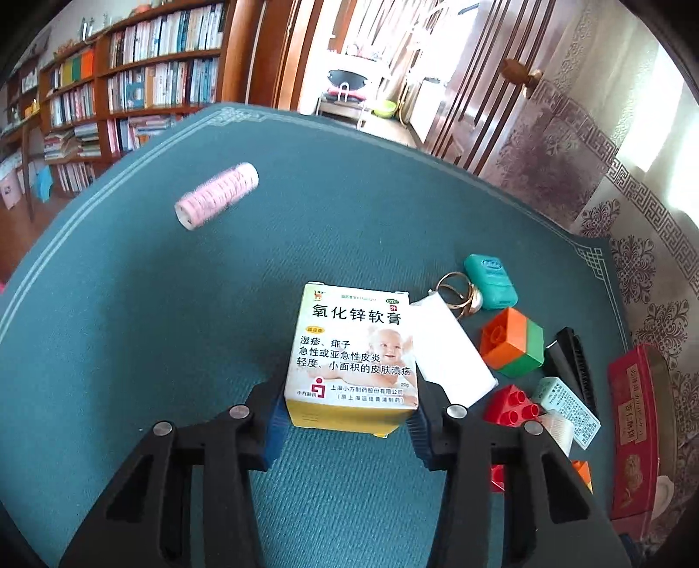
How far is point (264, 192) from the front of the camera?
21.4 cm

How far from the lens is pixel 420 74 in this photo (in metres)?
2.942

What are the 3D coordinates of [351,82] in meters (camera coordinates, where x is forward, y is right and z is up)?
(2.101, 0.063, 2.112)

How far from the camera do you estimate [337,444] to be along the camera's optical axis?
0.387ft

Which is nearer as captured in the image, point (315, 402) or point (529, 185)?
point (315, 402)

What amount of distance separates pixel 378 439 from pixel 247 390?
0.235 feet

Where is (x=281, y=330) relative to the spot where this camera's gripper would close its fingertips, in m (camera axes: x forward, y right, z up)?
(0.016, -0.036, 0.013)

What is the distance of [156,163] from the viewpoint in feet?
0.695

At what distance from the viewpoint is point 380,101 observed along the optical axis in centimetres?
331.8

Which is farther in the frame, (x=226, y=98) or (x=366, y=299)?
(x=226, y=98)

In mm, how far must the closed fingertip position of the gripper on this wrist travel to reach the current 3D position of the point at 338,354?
41

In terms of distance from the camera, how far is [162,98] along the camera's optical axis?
2.410 feet

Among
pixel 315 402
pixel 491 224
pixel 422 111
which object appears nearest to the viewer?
pixel 315 402

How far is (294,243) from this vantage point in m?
0.187

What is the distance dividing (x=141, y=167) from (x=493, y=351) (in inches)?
14.37

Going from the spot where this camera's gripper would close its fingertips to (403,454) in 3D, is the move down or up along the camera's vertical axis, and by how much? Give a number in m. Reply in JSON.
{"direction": "down", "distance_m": 0.051}

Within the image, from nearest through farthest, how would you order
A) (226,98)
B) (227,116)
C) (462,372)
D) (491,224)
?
(462,372) < (491,224) < (227,116) < (226,98)

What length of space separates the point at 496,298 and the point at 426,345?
88 millimetres

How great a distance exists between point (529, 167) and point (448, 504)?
0.483 meters

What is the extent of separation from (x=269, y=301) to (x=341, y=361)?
0.267 feet

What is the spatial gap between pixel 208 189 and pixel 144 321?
0.332ft

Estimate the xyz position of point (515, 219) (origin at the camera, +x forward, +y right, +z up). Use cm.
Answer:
(31.3, 24.0, 10.2)

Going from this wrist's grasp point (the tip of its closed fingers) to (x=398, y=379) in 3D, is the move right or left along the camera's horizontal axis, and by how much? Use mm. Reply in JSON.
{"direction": "right", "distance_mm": 19}

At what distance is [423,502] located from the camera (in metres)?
0.105

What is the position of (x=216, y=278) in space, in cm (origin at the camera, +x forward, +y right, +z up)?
(15.6, -8.2, 0.9)

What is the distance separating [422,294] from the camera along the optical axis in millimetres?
188

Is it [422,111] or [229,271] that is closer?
[229,271]
